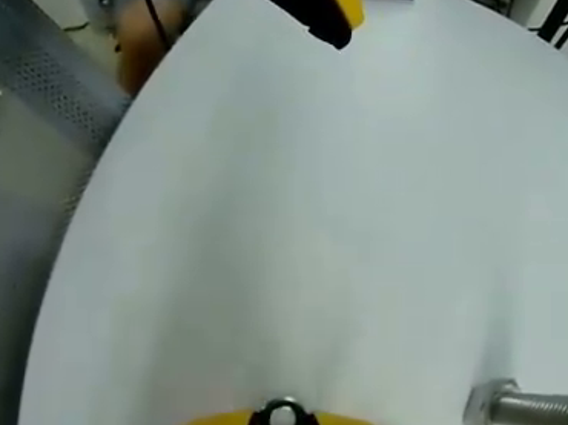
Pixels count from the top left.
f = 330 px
Where in the image can you see the white table? -> (381, 204)
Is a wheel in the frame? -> Nope
